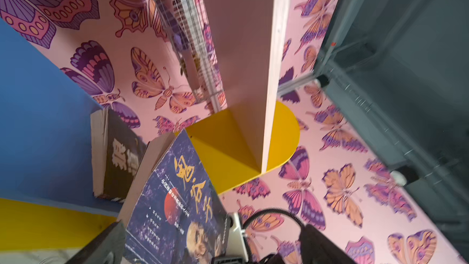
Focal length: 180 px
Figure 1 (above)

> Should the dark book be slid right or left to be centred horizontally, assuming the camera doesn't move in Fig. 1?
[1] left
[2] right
2
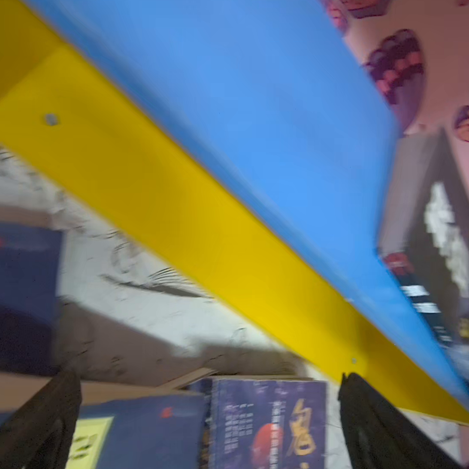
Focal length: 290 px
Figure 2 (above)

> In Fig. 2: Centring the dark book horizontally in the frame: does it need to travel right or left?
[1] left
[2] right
1
